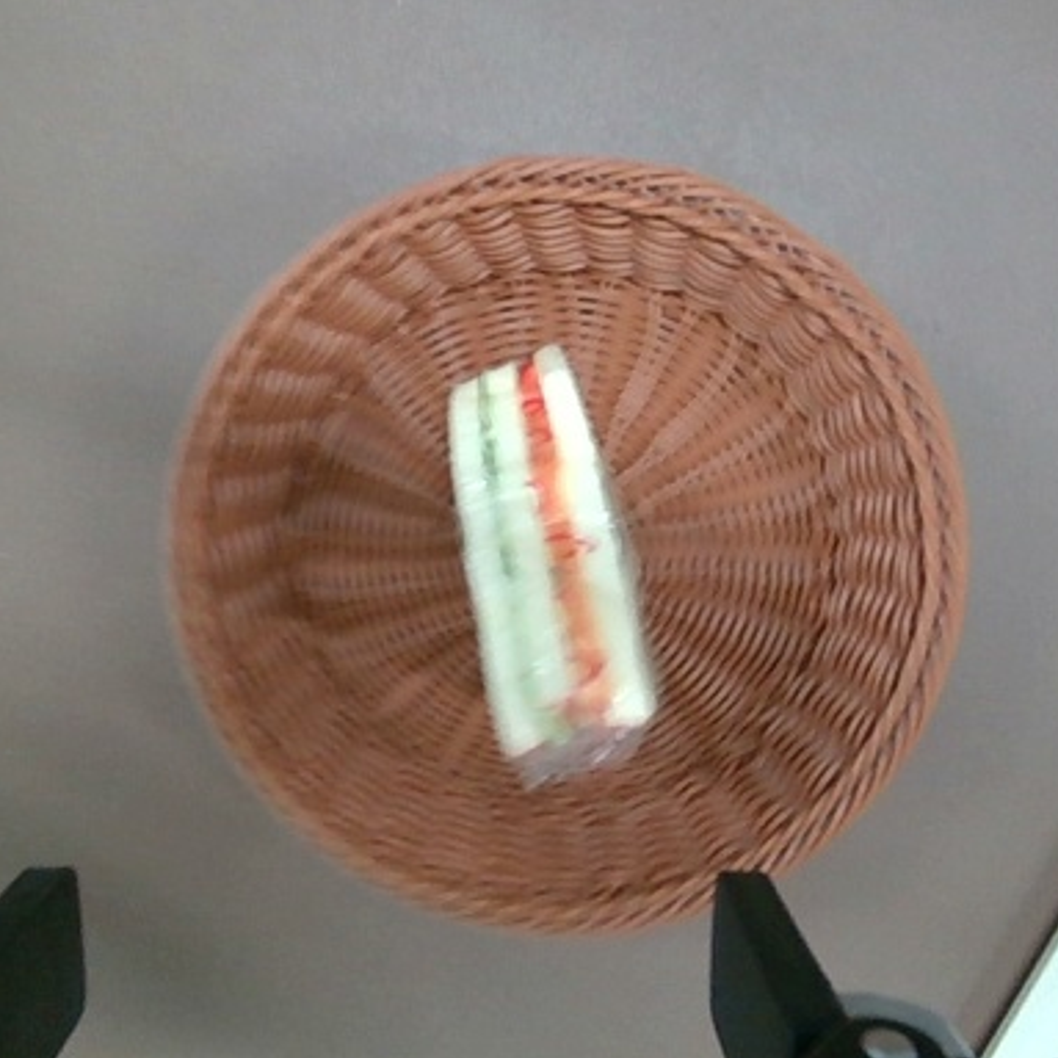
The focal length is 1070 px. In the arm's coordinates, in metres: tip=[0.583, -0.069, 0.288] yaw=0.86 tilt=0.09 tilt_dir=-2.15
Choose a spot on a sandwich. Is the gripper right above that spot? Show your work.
Sandwich: at (548, 570)
Where the gripper would land: (498, 598)
Gap right in the picture: about 0.016 m
Gap up in the picture: about 0.009 m
Picture right, in the arm's axes = (cos(yaw), sin(yaw)) = (cos(0.86), sin(0.86)) = (0.652, 0.758)
Picture up, in the arm's axes = (-sin(yaw), cos(yaw)) = (-0.758, 0.652)
Move = gap right * picture right + gap up * picture up = 0.016 * (0.652, 0.758) + 0.009 * (-0.758, 0.652) = (0.004, 0.018) m
Goal = tip + move = (0.583, -0.069) + (0.004, 0.018) = (0.587, -0.051) m
Distance to move = sqrt(0.004^2 + 0.018^2) = 0.018 m
Lined up (within 0.02 m)? 0.018 < 0.02, so yes
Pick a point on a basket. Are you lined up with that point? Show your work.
Basket: at (843, 446)
Where the gripper would land: (498, 598)
Gap right in the picture: about 0.124 m
Gap up in the picture: about 0.042 m
Picture right, in the arm's axes = (cos(yaw), sin(yaw)) = (cos(0.86), sin(0.86)) = (0.652, 0.758)
Picture up, in the arm's axes = (-sin(yaw), cos(yaw)) = (-0.758, 0.652)
Move = gap right * picture right + gap up * picture up = 0.124 * (0.652, 0.758) + 0.042 * (-0.758, 0.652) = (0.049, 0.121) m
Goal = tip + move = (0.583, -0.069) + (0.049, 0.121) = (0.632, 0.052) m
Distance to move = sqrt(0.049^2 + 0.121^2) = 0.131 m
Lined up (within 0.02 m)? 0.131 >= 0.02, so no
